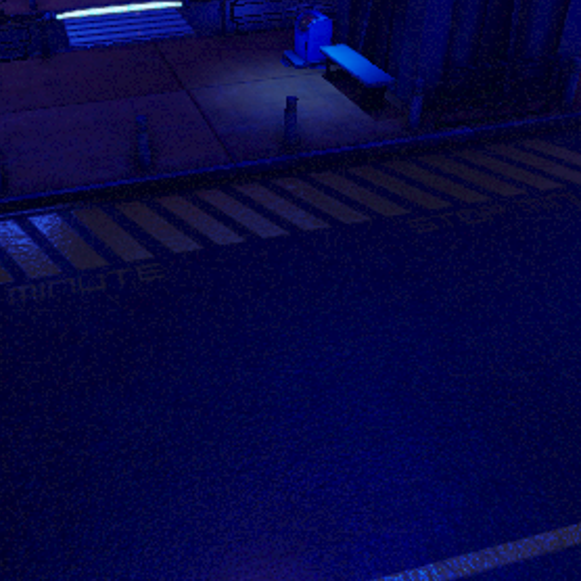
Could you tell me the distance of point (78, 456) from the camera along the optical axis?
24.6 ft

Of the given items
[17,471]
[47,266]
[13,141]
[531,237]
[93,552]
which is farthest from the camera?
[13,141]

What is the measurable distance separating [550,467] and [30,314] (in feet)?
21.6

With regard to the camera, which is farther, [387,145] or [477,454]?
[387,145]

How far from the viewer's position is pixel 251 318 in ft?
31.0

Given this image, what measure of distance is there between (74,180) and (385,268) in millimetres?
5692

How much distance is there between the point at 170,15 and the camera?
20516 millimetres

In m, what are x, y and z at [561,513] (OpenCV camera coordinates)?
(2.55, 2.08, 7.61)

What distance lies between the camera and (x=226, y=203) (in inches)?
460

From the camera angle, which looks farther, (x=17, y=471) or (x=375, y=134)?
(x=375, y=134)

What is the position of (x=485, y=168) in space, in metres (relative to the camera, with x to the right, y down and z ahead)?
(3.56, -2.38, 13.12)

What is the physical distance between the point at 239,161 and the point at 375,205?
265cm

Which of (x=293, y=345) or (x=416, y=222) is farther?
(x=416, y=222)

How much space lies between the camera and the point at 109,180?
38.5 feet

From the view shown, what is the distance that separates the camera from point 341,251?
35.4 feet

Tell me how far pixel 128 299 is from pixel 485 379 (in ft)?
15.6

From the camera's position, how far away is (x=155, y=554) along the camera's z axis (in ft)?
22.2

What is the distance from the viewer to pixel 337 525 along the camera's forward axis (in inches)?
285

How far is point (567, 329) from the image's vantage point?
9737 millimetres

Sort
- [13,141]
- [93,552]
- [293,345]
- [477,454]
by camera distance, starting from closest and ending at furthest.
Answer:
[93,552]
[477,454]
[293,345]
[13,141]

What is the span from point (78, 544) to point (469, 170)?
9.52 metres

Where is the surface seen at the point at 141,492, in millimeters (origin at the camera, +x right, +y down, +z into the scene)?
(-1607, 2056, 7263)

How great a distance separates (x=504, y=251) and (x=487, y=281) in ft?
2.85
